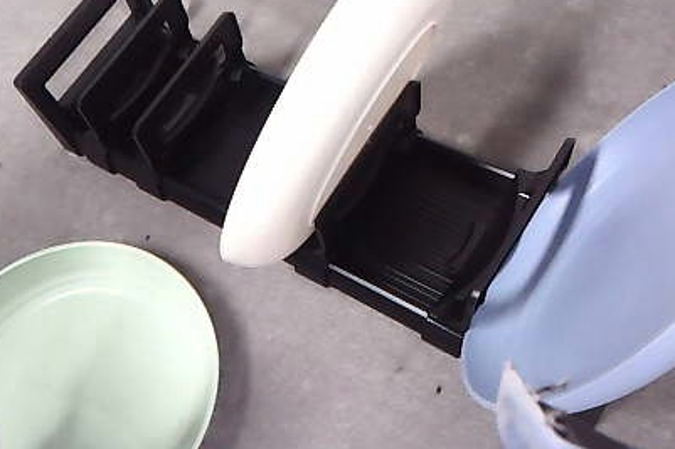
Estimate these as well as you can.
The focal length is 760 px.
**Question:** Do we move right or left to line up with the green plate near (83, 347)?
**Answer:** left

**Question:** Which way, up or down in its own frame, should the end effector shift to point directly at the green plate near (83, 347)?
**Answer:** down

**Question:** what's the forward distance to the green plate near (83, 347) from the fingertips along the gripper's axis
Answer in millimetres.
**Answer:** about 316 mm

